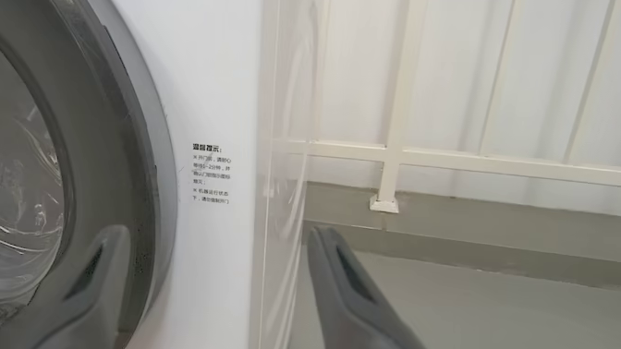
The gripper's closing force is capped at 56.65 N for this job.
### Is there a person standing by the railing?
No, nobody is in view.

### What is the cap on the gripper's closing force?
56.65 N

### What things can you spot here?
A white machine with a round door, a printed notice, a cream railing, a grey ledge, a grey floor, a pale wall and two gripper fingers.

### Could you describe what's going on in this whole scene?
A white front-loading machine with a round, dark-rimmed door stands on the left, with a small printed notice on its front. To the right, a cream metal railing stands on a raised grey ledge in front of a pale wall. Two blurry dark gripper fingers reach up from the bottom of the view.

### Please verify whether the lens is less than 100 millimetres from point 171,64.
No

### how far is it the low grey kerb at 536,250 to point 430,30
553 millimetres

